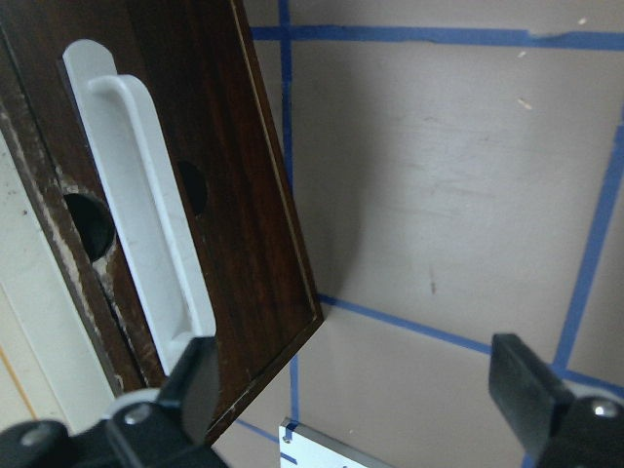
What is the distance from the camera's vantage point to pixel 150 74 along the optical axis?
11.12 inches

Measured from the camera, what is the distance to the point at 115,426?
3.74 inches

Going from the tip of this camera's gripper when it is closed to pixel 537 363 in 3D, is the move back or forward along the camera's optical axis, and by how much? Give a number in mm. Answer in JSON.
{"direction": "back", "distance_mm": 35}

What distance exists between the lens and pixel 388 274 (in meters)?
0.389

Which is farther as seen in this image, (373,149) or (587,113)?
(373,149)

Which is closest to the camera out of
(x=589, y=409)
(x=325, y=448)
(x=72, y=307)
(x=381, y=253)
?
(x=589, y=409)

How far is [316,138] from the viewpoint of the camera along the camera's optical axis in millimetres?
372

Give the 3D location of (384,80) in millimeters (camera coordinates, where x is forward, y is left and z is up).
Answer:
(328, -47, 109)

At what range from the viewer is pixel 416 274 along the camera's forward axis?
376 mm

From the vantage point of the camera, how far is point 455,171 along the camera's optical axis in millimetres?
328

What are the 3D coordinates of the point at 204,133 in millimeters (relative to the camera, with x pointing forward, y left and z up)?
(319, 81, 70)

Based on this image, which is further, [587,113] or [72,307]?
[587,113]

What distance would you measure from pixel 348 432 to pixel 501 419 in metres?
0.170

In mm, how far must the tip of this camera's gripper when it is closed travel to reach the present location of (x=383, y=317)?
256

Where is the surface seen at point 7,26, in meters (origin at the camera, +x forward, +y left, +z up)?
(0.213, 0.147, 0.097)

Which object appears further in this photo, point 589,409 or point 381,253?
point 381,253

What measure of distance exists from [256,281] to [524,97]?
22.9 centimetres

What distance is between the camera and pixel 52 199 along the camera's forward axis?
22.7 centimetres

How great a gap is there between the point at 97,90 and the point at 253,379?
0.227 m

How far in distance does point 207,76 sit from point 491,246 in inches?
9.42

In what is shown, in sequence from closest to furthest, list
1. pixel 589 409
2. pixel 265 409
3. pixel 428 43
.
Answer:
1. pixel 589 409
2. pixel 428 43
3. pixel 265 409

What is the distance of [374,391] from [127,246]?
291 mm

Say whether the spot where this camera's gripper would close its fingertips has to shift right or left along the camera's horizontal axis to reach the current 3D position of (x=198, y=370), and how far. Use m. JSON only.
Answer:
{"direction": "left", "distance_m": 0.044}

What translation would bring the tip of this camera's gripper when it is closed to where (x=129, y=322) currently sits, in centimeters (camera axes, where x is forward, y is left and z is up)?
(10.2, 12.1, -1.3)

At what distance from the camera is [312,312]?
0.426 m

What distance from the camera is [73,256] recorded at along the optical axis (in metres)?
0.236

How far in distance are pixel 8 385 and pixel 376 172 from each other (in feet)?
0.880
